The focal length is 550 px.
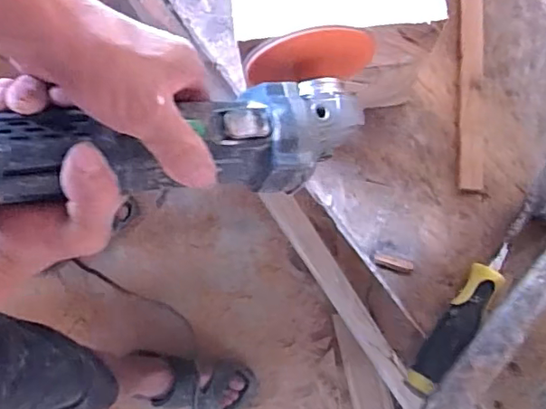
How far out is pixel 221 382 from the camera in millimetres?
1115

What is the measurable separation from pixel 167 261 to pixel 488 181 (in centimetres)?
81.4

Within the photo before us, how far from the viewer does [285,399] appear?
3.669ft

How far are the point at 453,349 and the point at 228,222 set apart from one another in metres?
0.778

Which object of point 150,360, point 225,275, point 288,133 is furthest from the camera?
point 225,275

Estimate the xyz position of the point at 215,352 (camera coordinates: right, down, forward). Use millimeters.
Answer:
(-120, 309, 1151)

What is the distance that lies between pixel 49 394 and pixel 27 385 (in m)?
0.039

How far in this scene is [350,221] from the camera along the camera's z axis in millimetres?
515

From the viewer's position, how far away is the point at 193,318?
1.178m

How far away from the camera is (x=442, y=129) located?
1.717 ft

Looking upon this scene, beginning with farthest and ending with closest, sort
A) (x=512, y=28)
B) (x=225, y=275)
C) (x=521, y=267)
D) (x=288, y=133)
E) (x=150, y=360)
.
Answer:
(x=225, y=275) > (x=150, y=360) > (x=512, y=28) > (x=521, y=267) > (x=288, y=133)

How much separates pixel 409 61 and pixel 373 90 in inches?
2.15

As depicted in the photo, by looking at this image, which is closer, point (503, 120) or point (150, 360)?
point (503, 120)

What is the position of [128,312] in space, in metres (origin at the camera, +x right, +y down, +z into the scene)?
(-0.311, 0.233, 1.188)

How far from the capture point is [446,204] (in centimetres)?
51.0

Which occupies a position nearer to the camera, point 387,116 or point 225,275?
point 387,116

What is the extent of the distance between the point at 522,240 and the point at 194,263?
2.634ft

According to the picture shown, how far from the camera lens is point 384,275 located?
51.2 cm

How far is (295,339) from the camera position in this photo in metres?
1.152

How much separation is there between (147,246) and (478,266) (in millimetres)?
843

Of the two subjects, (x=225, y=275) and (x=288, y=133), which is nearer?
(x=288, y=133)

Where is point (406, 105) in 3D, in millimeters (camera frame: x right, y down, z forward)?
(128, -95, 530)

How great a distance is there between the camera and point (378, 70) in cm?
45.6
